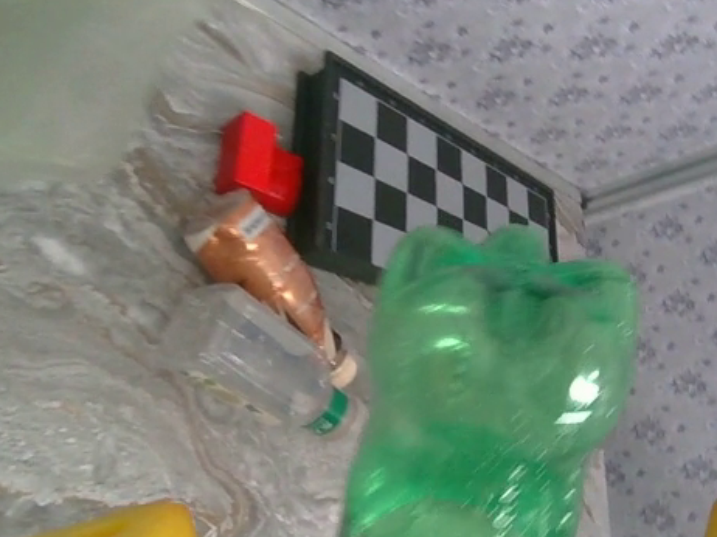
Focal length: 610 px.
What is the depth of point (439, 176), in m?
0.600
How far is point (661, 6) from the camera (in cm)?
58.6
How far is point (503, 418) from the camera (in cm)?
12.3
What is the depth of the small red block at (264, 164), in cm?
46.3
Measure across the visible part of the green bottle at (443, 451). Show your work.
True size ≈ 5.2 cm
Edge pixels: (363, 439), (582, 473)
Size in pixels = √((582 - 363)² + (473 - 439)²) = 222 px
